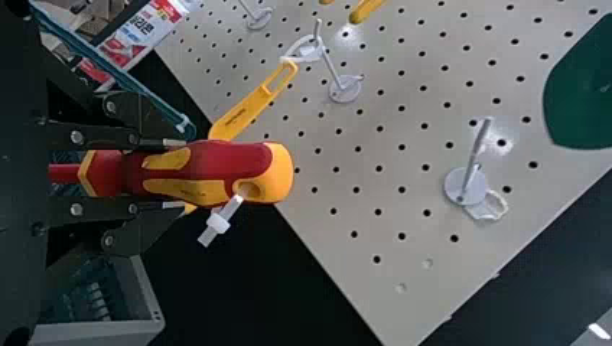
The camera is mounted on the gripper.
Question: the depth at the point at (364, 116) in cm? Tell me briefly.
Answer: Approximately 31.6cm.

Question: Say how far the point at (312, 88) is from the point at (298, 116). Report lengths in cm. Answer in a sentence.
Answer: I get 3.6cm.

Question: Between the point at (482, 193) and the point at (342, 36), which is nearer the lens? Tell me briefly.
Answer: Looks like the point at (482, 193).

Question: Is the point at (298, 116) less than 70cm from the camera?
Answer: Yep.

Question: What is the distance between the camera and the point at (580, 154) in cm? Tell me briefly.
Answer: Roughly 24.4cm from the viewpoint.

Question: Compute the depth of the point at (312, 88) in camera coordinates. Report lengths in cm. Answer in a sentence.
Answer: The point at (312, 88) sits about 34.9cm away.

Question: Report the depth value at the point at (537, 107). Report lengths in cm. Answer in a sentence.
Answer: The point at (537, 107) sits about 26.6cm away.

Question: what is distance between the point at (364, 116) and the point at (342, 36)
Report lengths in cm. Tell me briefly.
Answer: Straight line: 11.0cm.

